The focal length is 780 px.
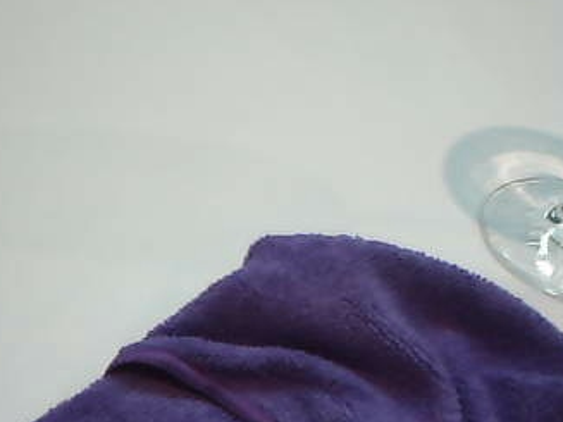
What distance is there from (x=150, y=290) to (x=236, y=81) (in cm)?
14.1

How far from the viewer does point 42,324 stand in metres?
0.25

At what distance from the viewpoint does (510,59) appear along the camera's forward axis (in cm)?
41.9

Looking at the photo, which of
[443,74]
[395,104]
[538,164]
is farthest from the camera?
[443,74]

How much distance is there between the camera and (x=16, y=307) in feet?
0.84

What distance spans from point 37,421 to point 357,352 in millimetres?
90

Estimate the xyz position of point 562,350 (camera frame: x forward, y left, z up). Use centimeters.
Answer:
(23.8, -8.4, -4.1)

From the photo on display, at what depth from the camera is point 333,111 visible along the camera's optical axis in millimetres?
365

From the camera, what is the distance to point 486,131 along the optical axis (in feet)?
1.19

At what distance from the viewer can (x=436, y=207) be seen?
31.8 cm

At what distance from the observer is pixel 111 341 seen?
0.822 feet

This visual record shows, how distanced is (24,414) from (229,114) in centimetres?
17.0

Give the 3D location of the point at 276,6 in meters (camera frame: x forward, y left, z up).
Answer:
(0.439, 0.003, 0.116)

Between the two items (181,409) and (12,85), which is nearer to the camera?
(181,409)

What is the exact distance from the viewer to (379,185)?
32.6 centimetres

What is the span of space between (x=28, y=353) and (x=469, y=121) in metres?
0.23

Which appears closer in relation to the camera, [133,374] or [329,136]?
[133,374]

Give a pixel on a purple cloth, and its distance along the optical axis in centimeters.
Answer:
[388,417], 21.5 centimeters
